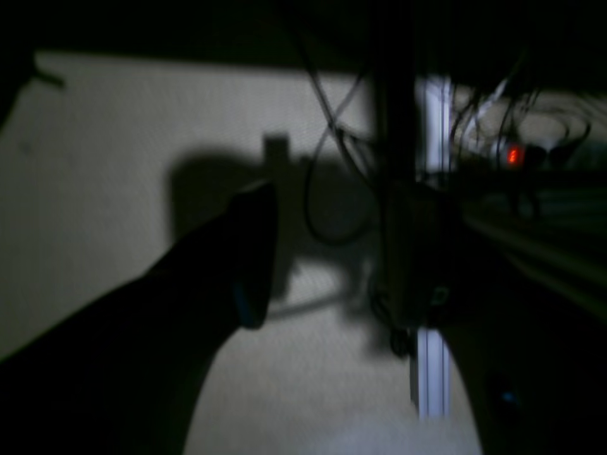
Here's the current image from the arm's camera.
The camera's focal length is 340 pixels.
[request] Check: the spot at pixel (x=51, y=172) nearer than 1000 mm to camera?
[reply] Yes
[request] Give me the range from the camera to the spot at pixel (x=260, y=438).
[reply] 774 mm
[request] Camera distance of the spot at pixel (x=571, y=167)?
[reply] 608 mm
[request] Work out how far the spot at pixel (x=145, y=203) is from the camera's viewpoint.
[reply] 709 mm
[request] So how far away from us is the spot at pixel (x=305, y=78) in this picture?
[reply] 632 mm
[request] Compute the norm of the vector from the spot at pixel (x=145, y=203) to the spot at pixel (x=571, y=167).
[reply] 829 mm
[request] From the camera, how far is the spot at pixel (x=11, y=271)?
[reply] 768 mm
